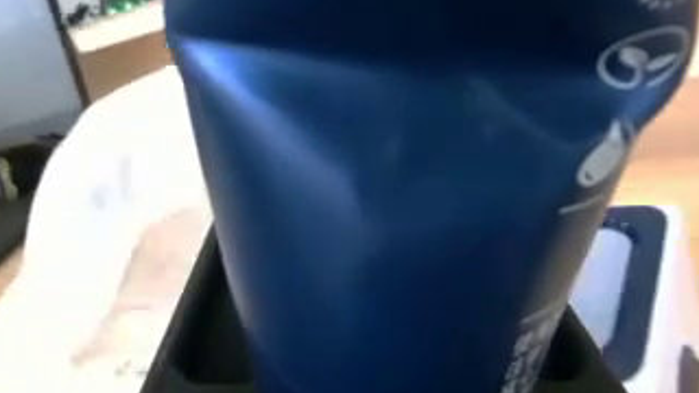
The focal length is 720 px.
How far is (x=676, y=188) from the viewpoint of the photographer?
1.436 feet

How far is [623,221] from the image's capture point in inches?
11.31

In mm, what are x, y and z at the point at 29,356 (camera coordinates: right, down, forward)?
(-181, 91, 398)

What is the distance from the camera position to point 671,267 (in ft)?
0.838

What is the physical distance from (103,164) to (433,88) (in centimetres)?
49.5

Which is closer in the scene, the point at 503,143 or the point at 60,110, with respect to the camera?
the point at 503,143

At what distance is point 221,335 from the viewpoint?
0.288 ft

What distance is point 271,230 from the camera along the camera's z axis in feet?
0.177

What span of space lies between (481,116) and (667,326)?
0.700 ft

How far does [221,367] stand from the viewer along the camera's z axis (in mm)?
84

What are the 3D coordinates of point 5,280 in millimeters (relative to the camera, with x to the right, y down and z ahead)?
(-320, 78, 651)

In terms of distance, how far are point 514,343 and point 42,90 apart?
0.693m

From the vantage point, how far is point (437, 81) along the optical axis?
47 millimetres

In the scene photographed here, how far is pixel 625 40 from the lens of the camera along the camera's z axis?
46mm

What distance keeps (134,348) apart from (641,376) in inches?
12.95

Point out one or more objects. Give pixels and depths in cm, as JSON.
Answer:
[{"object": "scanner", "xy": [652, 295], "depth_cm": 25.0}, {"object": "tube", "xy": [437, 132], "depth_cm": 4.8}]

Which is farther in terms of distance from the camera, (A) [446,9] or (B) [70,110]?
(B) [70,110]

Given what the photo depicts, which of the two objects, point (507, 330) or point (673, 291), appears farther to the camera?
point (673, 291)
